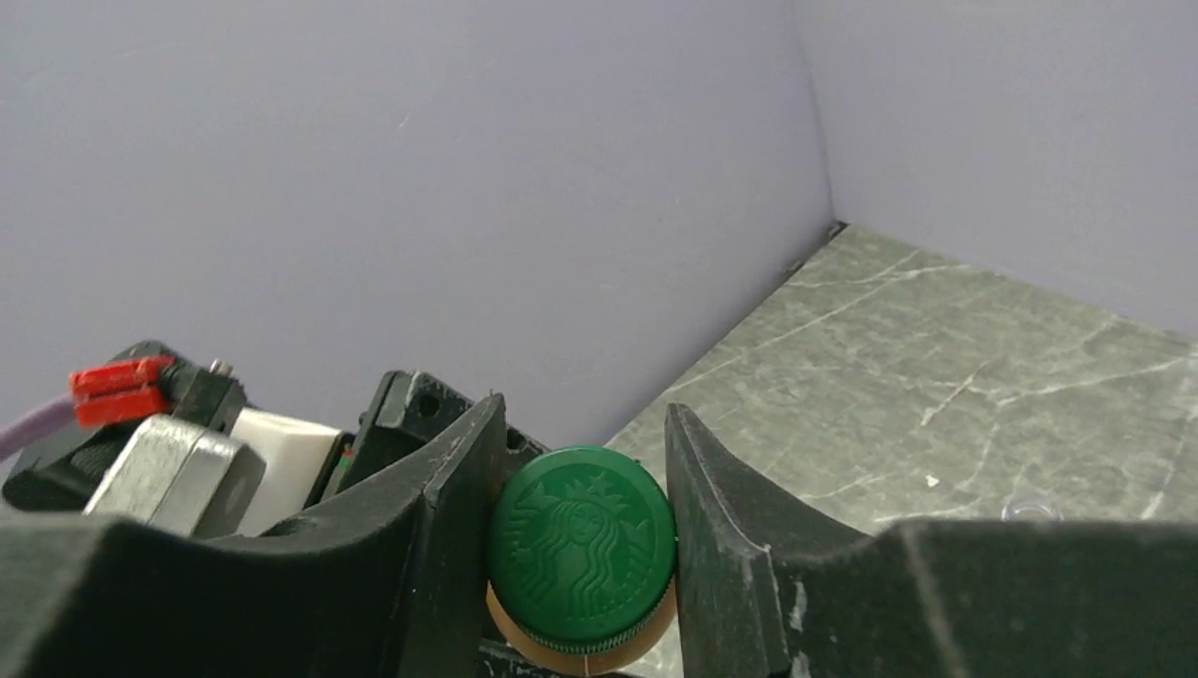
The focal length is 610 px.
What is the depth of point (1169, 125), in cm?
49.3
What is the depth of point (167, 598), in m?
0.042
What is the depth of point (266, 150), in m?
0.506
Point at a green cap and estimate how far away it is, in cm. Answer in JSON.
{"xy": [584, 544], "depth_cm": 11.6}
